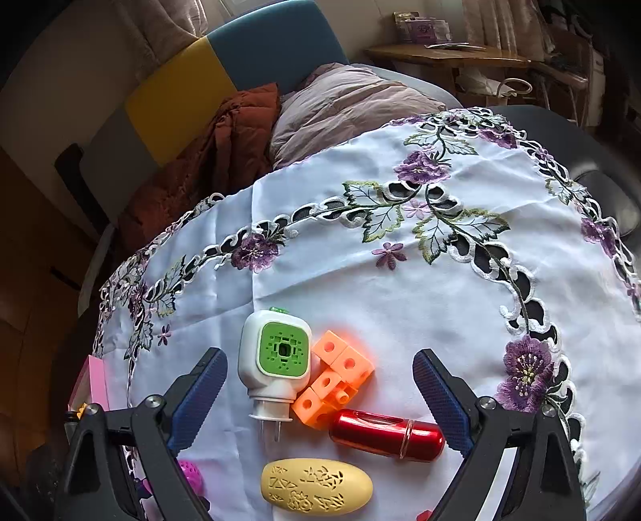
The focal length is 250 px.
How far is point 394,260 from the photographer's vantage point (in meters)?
0.199

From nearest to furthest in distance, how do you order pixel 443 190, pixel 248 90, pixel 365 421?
pixel 365 421
pixel 443 190
pixel 248 90

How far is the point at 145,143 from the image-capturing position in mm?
606

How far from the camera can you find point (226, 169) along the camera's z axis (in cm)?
48.2

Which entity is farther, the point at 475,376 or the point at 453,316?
the point at 453,316

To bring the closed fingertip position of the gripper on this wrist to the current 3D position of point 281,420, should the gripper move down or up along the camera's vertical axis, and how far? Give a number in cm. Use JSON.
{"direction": "down", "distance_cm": 5.5}

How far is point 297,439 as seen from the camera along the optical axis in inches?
5.95

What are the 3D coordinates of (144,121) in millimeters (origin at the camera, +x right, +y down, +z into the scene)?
(-601, -549, 552)

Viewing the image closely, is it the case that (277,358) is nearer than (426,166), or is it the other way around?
(277,358)

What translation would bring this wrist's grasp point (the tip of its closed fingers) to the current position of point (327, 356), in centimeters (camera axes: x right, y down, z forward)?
(0.5, 1.4, 3.0)

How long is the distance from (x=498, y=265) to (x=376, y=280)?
0.106m

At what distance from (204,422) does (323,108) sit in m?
0.522

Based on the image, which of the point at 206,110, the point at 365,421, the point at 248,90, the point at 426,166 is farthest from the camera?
the point at 206,110

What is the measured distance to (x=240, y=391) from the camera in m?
0.185

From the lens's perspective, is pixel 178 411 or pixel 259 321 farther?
pixel 259 321

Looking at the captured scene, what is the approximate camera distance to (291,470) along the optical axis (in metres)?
0.122

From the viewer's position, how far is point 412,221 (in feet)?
0.695

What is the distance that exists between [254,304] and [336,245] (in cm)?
9.4

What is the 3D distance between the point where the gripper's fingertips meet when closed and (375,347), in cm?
5.8

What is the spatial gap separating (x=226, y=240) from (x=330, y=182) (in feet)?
0.475

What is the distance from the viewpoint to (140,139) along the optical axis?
590mm

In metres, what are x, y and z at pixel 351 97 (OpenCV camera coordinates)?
(0.061, -0.349, 0.373)

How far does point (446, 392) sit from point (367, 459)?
0.309 ft

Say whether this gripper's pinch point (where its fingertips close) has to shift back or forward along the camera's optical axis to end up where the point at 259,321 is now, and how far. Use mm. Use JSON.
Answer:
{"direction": "forward", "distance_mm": 26}

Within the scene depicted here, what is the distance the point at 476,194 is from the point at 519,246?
70mm

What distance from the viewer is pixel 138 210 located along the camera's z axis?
22.77 inches

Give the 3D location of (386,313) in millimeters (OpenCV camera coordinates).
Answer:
(51, 25, 181)
